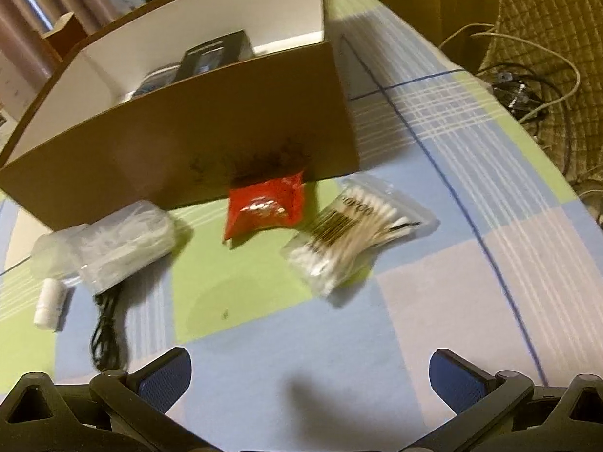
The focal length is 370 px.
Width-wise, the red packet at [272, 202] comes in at 0.033 meters.
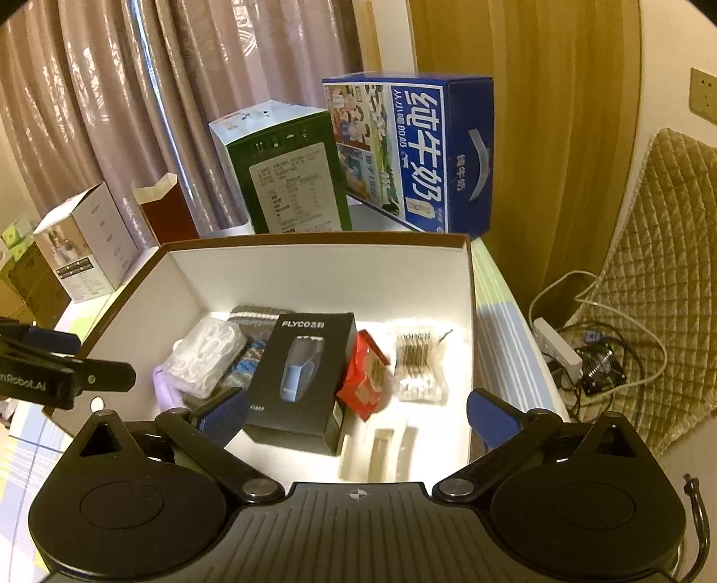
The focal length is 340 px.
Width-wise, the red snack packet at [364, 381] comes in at 0.034 meters.
